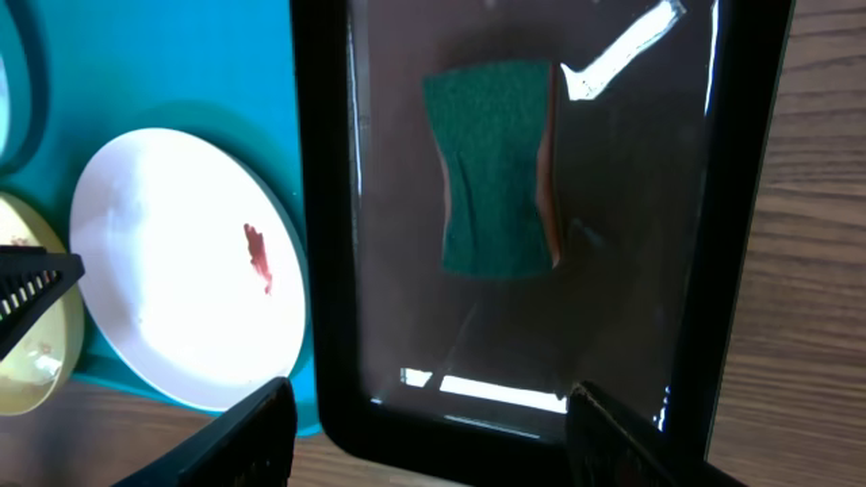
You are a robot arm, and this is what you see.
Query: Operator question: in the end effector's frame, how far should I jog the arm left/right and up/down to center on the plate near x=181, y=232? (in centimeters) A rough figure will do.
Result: Left 17 centimeters; down 4 centimeters.
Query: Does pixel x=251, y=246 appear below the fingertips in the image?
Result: No.
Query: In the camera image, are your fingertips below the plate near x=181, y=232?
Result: Yes.
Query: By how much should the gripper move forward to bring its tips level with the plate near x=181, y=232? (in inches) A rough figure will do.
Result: 8 inches.
